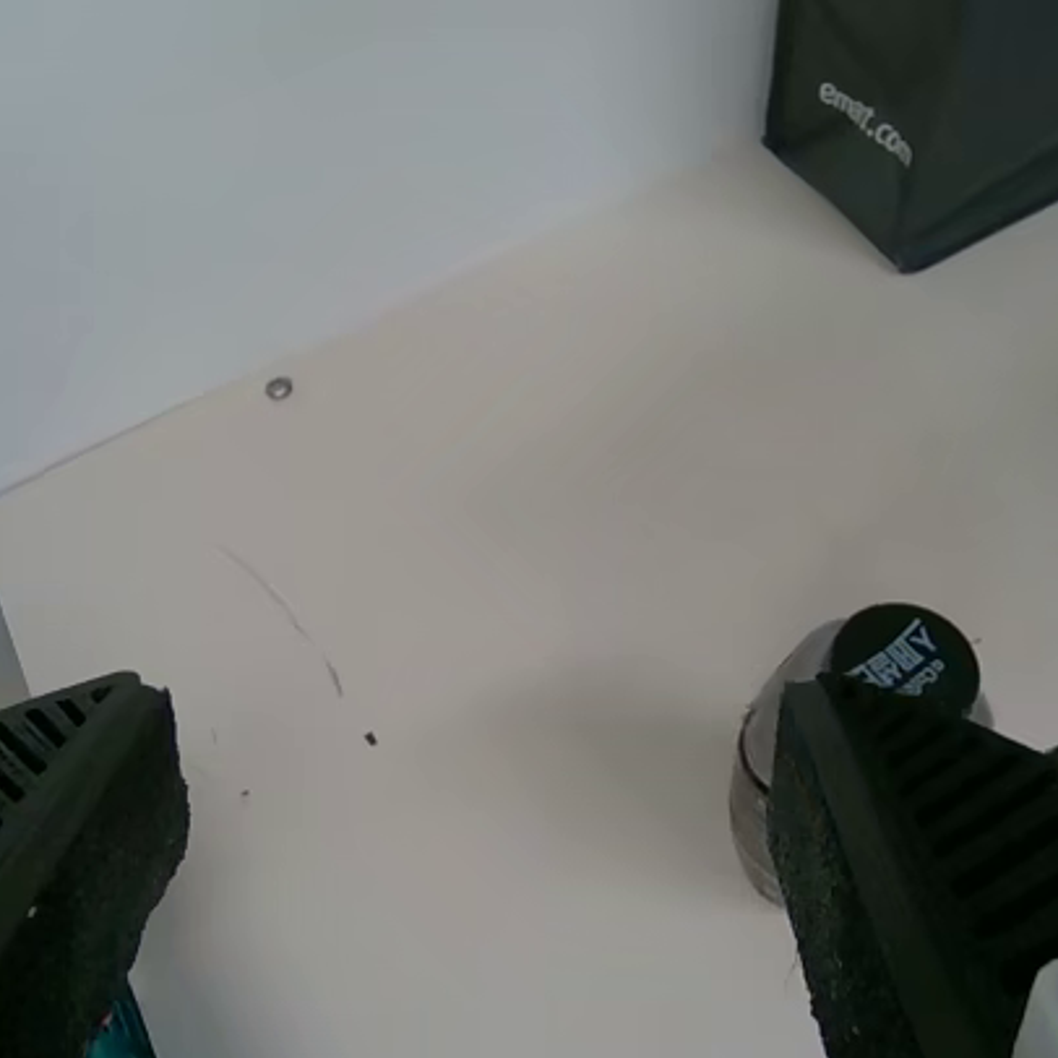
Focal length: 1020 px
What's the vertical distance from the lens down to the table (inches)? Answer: Approx. 16.3 in
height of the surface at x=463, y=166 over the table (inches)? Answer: Approx. 2.5 in
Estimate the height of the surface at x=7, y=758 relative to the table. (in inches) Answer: Approx. 12.7 in
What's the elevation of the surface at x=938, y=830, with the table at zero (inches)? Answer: Approx. 12.6 in
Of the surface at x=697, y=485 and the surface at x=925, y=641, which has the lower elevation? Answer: The surface at x=697, y=485
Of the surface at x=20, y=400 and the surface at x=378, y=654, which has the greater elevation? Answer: The surface at x=20, y=400
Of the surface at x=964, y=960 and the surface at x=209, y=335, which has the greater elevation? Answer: The surface at x=964, y=960
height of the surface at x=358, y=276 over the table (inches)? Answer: Approx. 1.1 in
